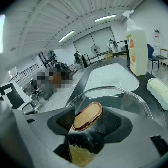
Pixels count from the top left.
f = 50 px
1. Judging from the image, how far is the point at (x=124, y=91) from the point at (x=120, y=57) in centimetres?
It's about 59.1 centimeters.
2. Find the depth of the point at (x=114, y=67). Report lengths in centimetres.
Its depth is about 39.7 centimeters.
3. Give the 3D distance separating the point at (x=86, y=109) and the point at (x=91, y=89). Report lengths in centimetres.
I'd say 15.3 centimeters.
